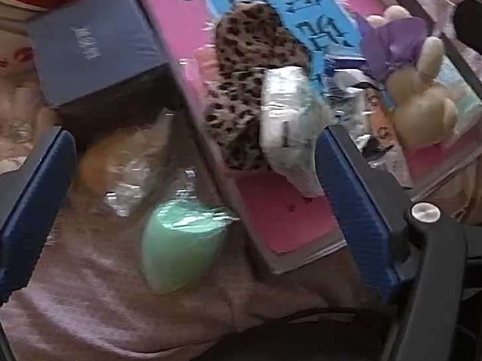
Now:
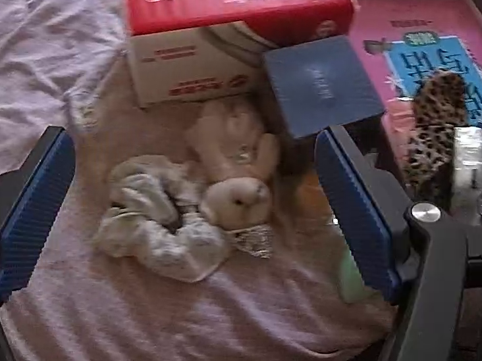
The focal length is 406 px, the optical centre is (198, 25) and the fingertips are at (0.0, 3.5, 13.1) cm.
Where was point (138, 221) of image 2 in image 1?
out of view
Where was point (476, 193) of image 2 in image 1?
[294, 152]
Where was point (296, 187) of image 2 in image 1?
[81, 162]
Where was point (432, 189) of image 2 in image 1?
[247, 150]
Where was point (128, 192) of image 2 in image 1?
out of view
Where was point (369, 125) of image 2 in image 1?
[156, 81]
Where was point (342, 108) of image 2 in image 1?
[110, 67]
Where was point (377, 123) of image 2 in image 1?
[169, 77]
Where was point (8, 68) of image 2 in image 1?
out of view
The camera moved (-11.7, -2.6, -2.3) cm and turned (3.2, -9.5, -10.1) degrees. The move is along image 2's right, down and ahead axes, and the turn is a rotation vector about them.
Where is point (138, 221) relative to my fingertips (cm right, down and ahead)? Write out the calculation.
Same point in image 1: out of view, so can't triangulate
Estimated depth: about 22.8 cm
Right of the camera: about -3.7 cm
Down from the camera: about 12.2 cm
Offset = (right, down, depth) - fingertips = (-3.7, 12.2, 22.8) - (0.0, 3.5, 13.1) = (-3.7, 8.7, 9.7) cm
Between the fingers? no
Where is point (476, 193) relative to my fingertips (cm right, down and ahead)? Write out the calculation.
Same point in image 1: (294, 152)
Lens distortion: too large to triangulate
Estimated depth: about 20.3 cm
Right of the camera: about 18.3 cm
Down from the camera: about 11.1 cm
Offset = (right, down, depth) - fingertips = (18.3, 11.1, 20.3) - (0.0, 3.5, 13.1) = (18.3, 7.6, 7.2) cm
Between the fingers? no
